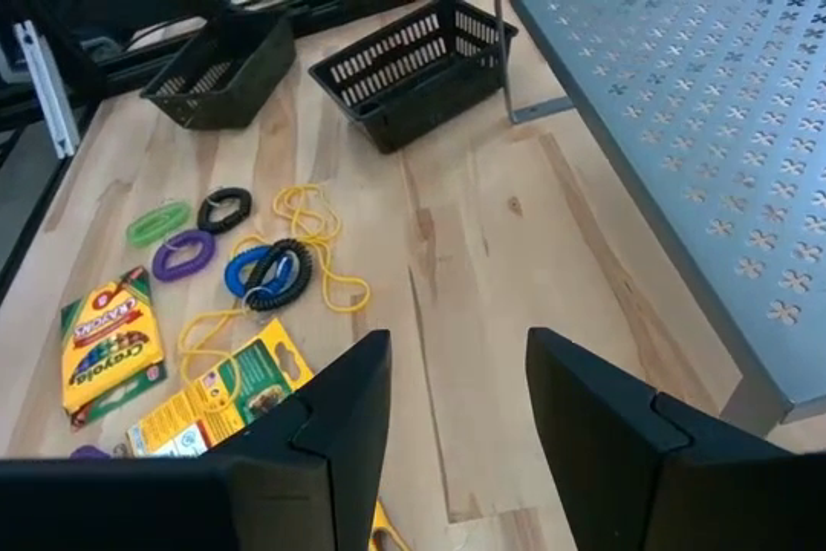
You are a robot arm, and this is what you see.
<question>Quick one: is the black basket near 369,74 leftward of the tool tip? True or false?</question>
<answer>True</answer>
<question>Using the camera on my hand, how far up or down is the black basket near 369,74 from where I point? [cm]</question>
<answer>Around 6.6 centimetres up, I think.</answer>
<question>Along the approach axis only, how far from the fingertips to the black basket near 369,74? [cm]</question>
<answer>Something like 40.2 centimetres.</answer>
